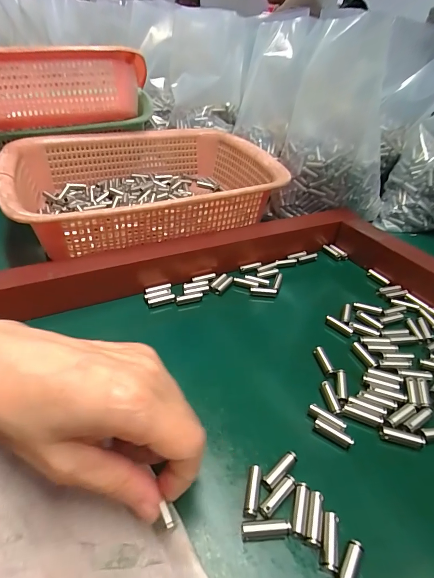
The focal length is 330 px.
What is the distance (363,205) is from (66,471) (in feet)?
1.32

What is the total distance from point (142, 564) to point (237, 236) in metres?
0.26

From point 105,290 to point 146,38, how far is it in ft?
1.85

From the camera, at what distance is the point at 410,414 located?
225mm

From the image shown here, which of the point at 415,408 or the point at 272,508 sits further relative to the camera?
the point at 415,408

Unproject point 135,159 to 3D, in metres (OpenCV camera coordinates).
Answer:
(-0.116, -0.186, 0.468)

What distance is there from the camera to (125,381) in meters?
0.14

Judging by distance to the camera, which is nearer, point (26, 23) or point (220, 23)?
point (220, 23)

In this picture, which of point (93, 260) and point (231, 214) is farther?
point (231, 214)

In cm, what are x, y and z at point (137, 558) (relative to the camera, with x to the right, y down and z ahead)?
(-3.9, 13.2, 16.4)

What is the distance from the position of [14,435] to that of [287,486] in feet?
0.47

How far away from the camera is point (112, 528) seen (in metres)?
0.17

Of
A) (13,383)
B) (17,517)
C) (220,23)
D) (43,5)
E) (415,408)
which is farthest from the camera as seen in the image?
(43,5)

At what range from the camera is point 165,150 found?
0.48m

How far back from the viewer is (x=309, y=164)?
14.66 inches

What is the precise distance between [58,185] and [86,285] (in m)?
0.23

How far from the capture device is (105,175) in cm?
46.2

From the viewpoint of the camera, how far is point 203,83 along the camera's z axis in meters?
0.47

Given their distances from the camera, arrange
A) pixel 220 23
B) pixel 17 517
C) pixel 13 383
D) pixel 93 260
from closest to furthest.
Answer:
pixel 13 383
pixel 17 517
pixel 93 260
pixel 220 23

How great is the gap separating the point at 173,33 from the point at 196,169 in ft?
0.80

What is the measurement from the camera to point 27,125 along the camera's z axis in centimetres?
40.4

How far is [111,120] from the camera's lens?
43.1 cm

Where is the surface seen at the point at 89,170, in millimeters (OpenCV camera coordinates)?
(-175, -163, 450)
